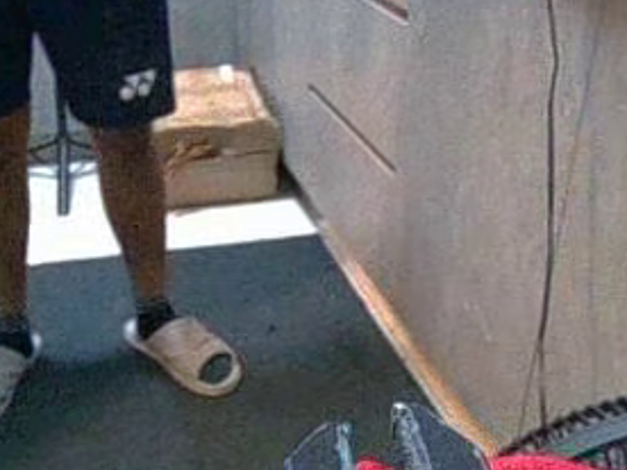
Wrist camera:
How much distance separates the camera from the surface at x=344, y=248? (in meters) around 1.664 meters
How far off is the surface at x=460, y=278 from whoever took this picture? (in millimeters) around 1275 millimeters
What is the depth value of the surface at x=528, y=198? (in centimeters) around 110.6 centimeters
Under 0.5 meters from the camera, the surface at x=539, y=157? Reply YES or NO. NO
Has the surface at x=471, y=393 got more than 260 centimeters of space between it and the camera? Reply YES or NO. NO
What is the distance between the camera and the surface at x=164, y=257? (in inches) around 54.9 inches
